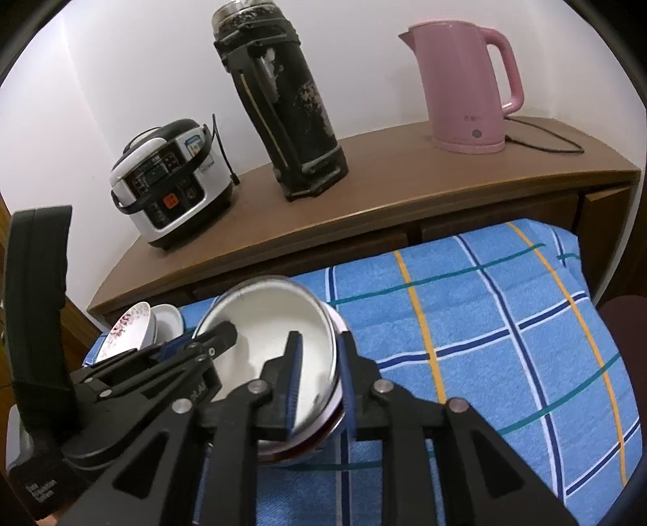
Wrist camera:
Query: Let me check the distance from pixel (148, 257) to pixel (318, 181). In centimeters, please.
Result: 39.5 centimetres
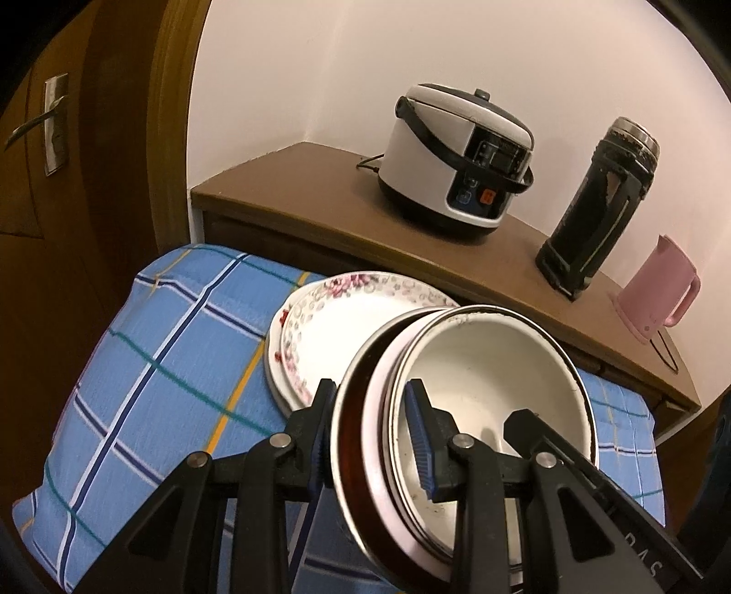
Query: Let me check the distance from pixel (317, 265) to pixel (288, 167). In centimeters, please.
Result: 22.7 centimetres
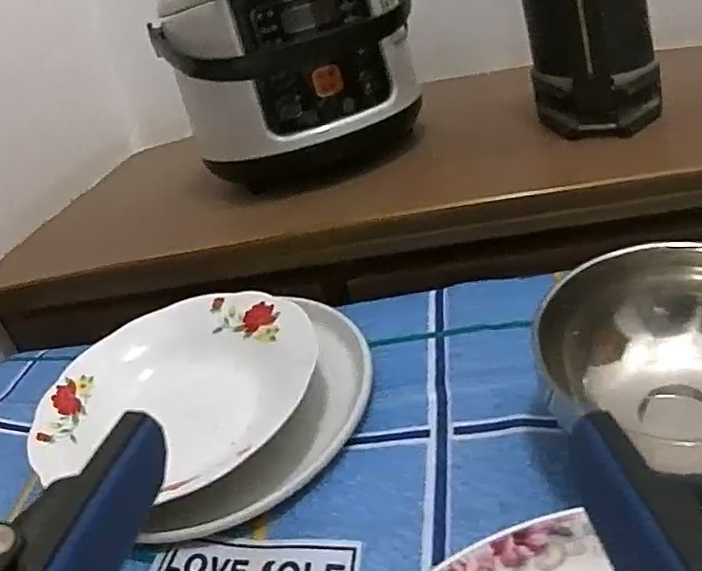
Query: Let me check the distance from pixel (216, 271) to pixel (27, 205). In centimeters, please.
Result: 32.7 centimetres
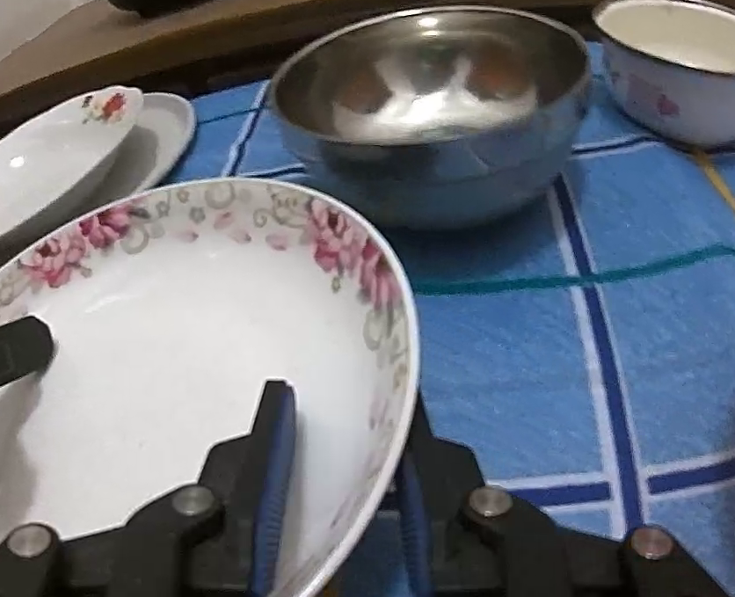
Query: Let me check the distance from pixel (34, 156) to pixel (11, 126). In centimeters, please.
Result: 14.9 centimetres
